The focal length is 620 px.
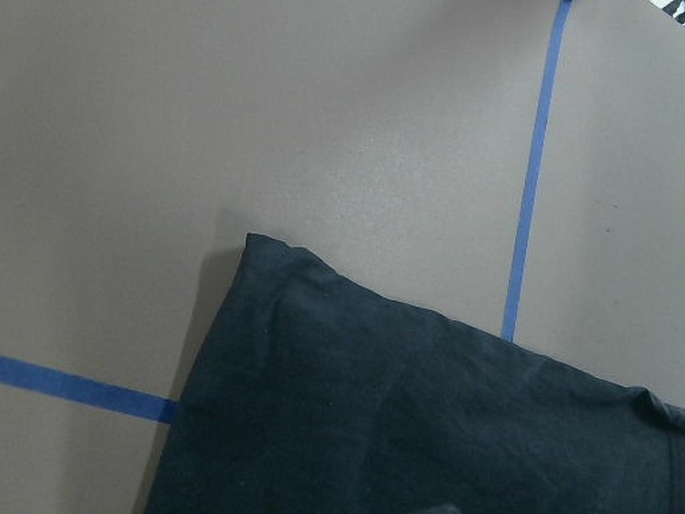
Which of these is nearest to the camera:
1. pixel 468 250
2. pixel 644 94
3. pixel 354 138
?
pixel 354 138

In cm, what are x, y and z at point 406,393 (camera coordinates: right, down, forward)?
(3.4, 7.1, 32.6)

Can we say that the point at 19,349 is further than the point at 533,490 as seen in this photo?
No

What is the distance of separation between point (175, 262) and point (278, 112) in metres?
0.097

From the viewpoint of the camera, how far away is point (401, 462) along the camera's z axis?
31.9cm

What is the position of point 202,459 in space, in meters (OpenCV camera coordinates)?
(-0.060, 0.088, 0.275)

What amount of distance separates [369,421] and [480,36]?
0.256 m

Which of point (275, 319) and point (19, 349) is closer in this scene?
point (19, 349)

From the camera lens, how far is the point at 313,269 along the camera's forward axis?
31.2 centimetres

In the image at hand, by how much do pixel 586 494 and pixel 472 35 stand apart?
29.5cm

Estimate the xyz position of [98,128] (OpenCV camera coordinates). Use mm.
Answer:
(-111, -58, 286)

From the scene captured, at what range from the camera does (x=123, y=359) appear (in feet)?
0.904

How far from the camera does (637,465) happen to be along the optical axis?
0.390 metres

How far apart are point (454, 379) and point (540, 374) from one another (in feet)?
0.210

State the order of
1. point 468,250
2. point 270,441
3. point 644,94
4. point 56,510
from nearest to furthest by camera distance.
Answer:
point 56,510 → point 270,441 → point 468,250 → point 644,94

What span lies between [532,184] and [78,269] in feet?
0.901

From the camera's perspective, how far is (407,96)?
1.205ft

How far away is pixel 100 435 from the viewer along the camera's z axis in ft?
0.873

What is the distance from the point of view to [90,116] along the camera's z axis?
286 mm

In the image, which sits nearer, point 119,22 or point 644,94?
point 119,22

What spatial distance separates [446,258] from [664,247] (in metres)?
0.200

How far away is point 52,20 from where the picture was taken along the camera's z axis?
0.935ft

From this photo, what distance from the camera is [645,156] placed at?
45.8 centimetres
